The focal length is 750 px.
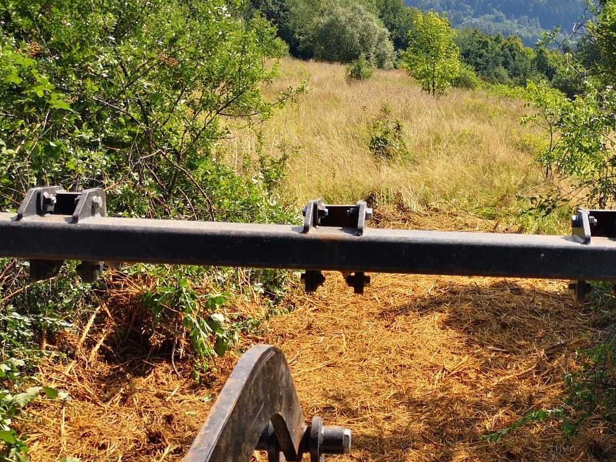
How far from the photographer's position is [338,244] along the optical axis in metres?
1.75

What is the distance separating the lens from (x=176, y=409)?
5.07 meters

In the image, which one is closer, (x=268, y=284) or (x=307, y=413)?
(x=307, y=413)

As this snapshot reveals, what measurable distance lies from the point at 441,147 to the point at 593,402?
8.41 metres

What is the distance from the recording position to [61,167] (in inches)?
239

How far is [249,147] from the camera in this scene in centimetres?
991

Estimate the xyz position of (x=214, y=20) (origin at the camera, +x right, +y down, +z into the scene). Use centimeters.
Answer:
(-92, -214, 806)

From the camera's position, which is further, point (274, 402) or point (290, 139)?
point (290, 139)

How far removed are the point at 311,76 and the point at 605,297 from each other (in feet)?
66.5

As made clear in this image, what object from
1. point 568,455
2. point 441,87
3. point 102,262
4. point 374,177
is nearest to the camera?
point 102,262

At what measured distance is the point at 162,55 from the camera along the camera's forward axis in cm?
751

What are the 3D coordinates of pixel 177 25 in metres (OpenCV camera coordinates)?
(-1.19, -1.94, 7.50)

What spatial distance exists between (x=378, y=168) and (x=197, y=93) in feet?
12.5

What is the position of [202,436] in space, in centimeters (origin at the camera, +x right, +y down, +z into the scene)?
(-16, 32, 118)

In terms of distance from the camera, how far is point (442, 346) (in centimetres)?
605

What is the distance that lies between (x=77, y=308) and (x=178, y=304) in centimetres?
68

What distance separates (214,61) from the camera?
25.6ft

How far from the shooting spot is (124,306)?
5710 mm

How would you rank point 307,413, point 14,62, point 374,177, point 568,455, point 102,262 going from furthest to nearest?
point 374,177
point 14,62
point 307,413
point 568,455
point 102,262

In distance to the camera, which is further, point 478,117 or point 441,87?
point 441,87

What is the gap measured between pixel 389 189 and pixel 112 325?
5.11m

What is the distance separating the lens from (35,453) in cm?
448

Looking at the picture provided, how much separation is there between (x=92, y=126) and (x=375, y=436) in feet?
12.5
